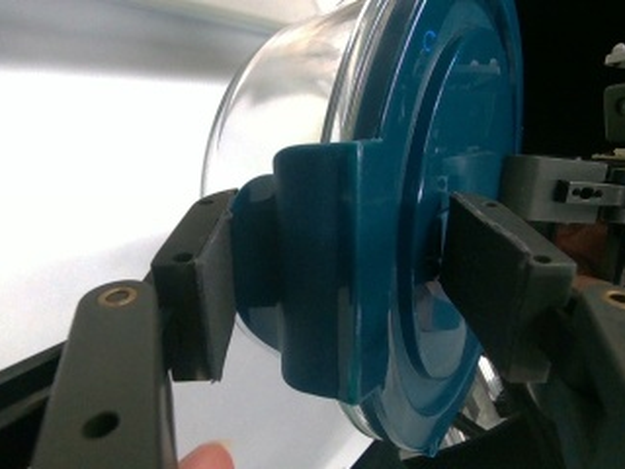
Input: Does the gap between the lens and the surface at <86, 247> exceed 32 centimeters?
A) Yes
B) No
Output: B
Input: Tell me how far into the scene the surface at <202, 237> sits, measured from the camera.
A) 5.5 centimeters
B) 8.7 centimeters
C) 13.9 centimeters
D) 22.3 centimeters
Output: B
Input: Need the farther of the surface at <200, 120> and the surface at <293, 253> from the camera.
A) the surface at <200, 120>
B) the surface at <293, 253>
Output: A
